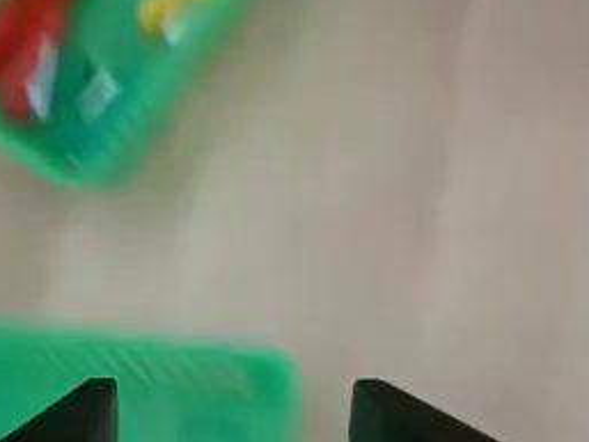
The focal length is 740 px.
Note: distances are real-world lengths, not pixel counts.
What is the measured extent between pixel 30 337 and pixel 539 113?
21.0 cm

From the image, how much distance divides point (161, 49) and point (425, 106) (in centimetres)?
10.8

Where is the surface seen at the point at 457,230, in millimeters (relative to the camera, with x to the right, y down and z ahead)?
(58, 4, 289)

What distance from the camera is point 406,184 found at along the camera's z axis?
0.295 meters

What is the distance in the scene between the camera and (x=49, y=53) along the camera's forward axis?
0.300 m

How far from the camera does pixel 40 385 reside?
0.898 feet

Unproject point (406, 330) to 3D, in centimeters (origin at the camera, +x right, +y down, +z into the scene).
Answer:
(3.9, 4.0, 27.9)

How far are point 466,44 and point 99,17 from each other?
0.492ft

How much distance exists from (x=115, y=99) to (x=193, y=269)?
0.077 metres

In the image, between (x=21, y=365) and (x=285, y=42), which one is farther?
(x=285, y=42)

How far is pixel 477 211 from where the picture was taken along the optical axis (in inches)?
11.48

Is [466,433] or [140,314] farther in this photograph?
[140,314]

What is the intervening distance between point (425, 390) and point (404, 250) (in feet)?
0.170

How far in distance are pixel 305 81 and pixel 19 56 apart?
0.385 feet

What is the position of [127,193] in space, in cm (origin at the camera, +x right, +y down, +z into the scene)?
(-6.8, -1.1, 29.7)

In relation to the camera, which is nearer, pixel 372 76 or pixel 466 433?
pixel 466 433

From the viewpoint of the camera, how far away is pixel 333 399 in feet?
0.891

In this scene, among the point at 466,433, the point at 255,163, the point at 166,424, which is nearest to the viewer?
the point at 466,433

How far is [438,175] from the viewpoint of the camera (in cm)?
29.6

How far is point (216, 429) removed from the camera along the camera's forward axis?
0.268m

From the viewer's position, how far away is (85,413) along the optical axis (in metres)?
0.085

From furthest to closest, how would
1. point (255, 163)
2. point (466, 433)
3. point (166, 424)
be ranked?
1. point (255, 163)
2. point (166, 424)
3. point (466, 433)

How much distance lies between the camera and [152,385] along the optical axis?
271 mm
